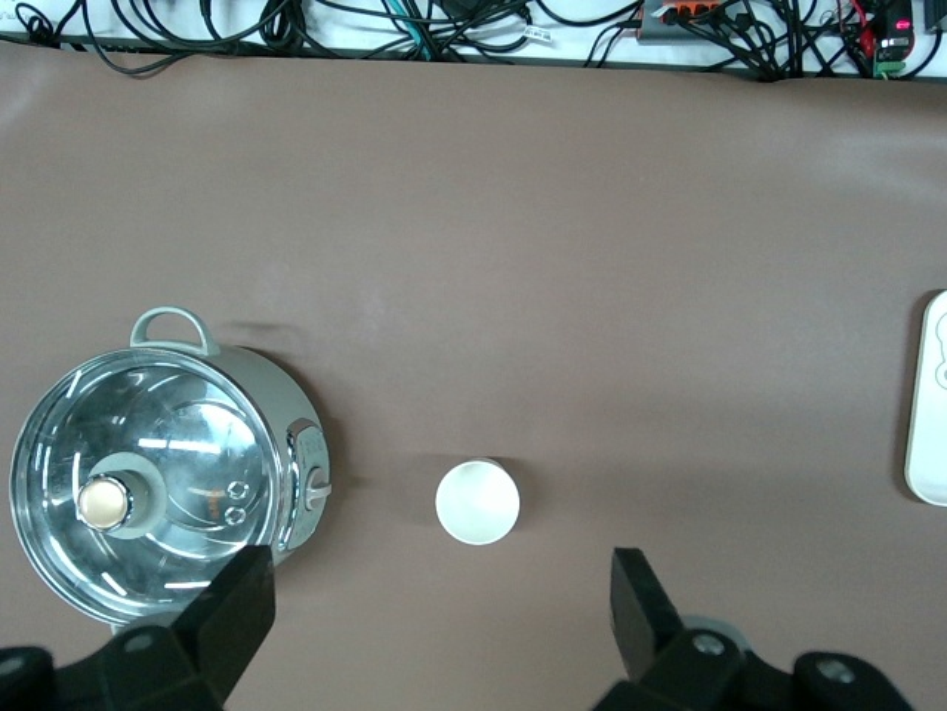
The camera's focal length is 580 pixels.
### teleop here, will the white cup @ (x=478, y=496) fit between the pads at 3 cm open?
Nope

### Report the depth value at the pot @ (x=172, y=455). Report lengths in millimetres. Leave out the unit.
565

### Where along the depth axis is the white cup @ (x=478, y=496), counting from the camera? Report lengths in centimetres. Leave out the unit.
53.1

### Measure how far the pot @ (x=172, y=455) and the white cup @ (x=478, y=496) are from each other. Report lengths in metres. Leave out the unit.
0.307

